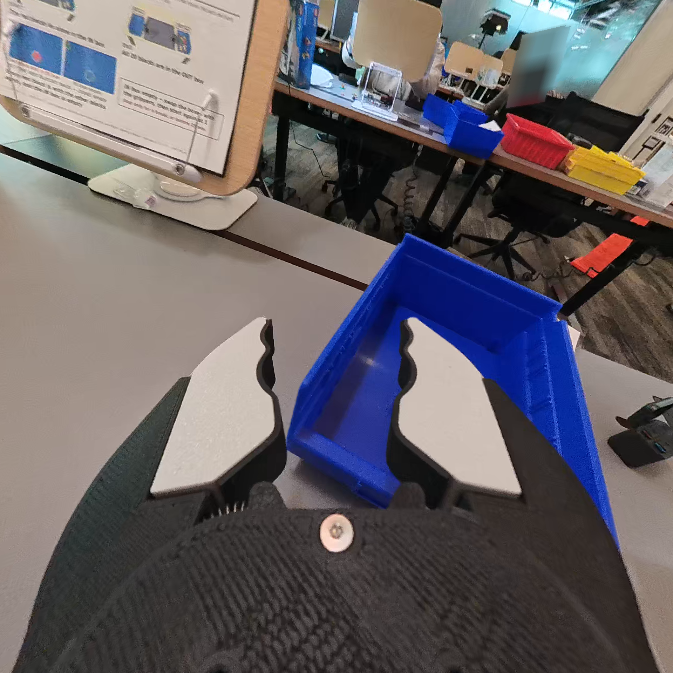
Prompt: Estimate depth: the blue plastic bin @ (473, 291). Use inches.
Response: about 14.9in

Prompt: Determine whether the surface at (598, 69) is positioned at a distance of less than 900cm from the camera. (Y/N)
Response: Y

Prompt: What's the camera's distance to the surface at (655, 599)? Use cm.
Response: about 31.6cm

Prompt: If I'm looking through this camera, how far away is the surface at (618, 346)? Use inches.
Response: about 76.0in

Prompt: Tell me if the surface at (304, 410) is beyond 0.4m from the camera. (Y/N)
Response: N

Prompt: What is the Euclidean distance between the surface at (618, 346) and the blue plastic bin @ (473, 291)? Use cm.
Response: about 233.7cm

